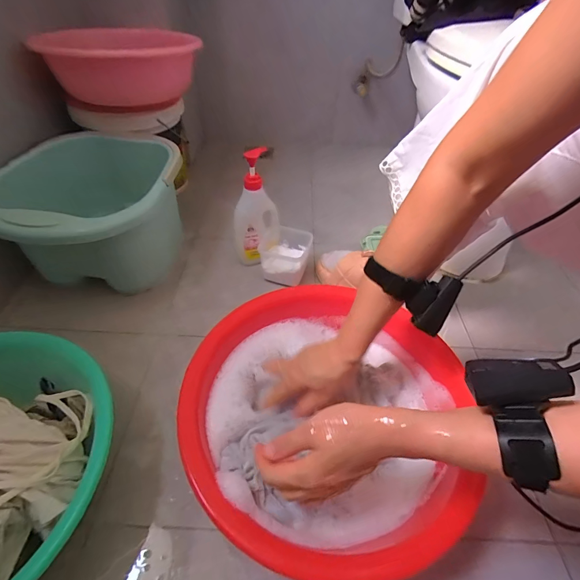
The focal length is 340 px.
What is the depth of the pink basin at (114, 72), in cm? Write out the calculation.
Edge pixels: (26, 46), (202, 46)
Real span ≈ 37.8 cm
Span in pixels = 202 − 26 = 176 px
Depth = focal length × real span / span in pixels = 340 × 37.8 / 176 = 73.0 cm
